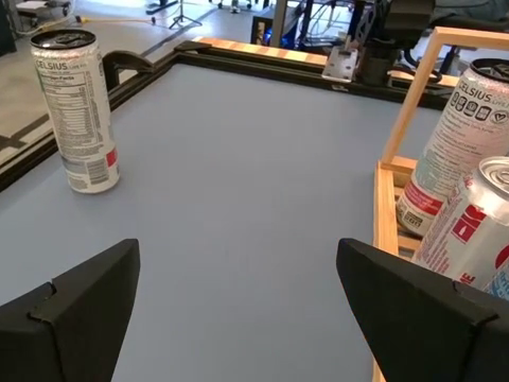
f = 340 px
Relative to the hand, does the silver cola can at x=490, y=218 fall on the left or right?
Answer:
Right.
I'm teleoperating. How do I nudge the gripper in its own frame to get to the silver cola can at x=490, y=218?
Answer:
Right by 6.3in, down by 1.1in and forward by 3.6in.
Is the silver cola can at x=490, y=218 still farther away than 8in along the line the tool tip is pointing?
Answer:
No.
